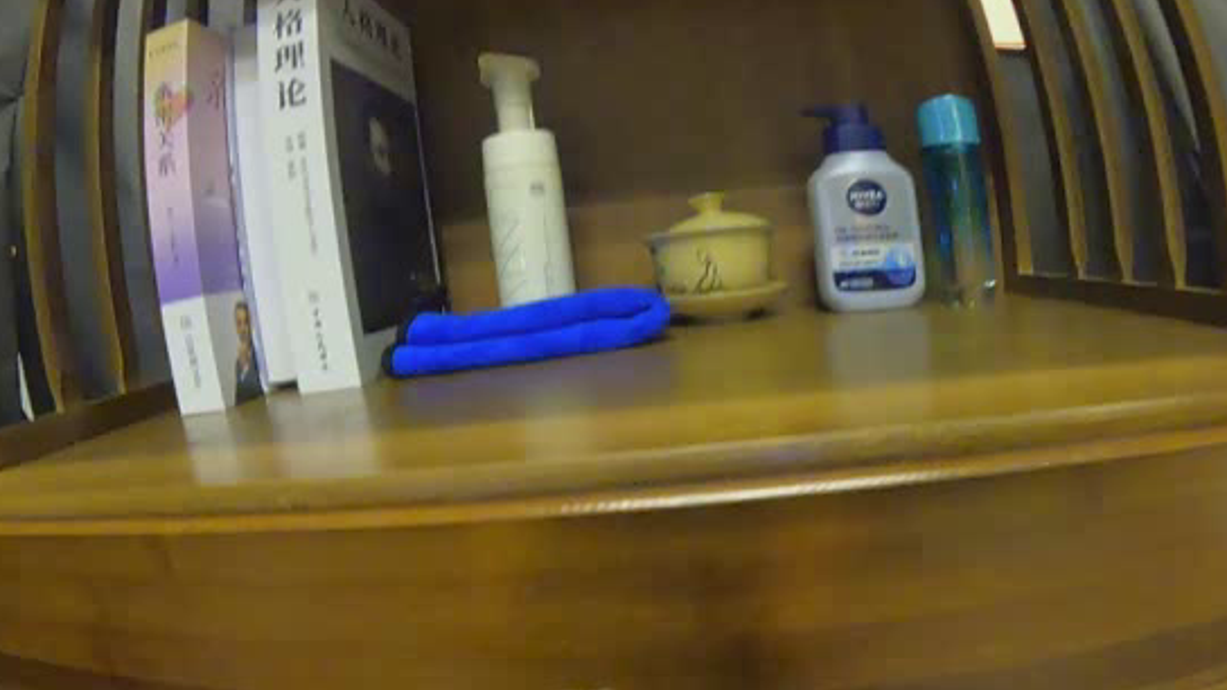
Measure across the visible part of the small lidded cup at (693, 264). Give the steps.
Actual size ≈ 7.1 cm
Endpoints: (651, 276), (771, 244)
Size in pixels = √((771 − 651)² + (276 − 244)²) = 124 px
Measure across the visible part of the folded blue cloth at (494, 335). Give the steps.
Actual size ≈ 13.4 cm
Endpoints: (391, 350), (670, 311)
Size in pixels = √((670 − 391)² + (350 − 311)²) = 282 px
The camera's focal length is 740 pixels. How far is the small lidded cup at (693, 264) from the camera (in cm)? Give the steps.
Distance = focal length × actual size / size in pixels = 740 × 7.1 / 124 = 42.4 cm
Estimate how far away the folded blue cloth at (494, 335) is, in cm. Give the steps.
Distance = focal length × actual size / size in pixels = 740 × 13.4 / 282 = 35.2 cm
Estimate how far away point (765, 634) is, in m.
0.155
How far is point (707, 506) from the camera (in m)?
0.149
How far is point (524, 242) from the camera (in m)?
0.388
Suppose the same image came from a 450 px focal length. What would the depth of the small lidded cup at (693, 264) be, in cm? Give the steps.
Distance = focal length × actual size / size in pixels = 450 × 7.1 / 124 = 25.8 cm
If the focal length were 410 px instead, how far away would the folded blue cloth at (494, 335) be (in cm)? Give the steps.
Distance = focal length × actual size / size in pixels = 410 × 13.4 / 282 = 19.5 cm
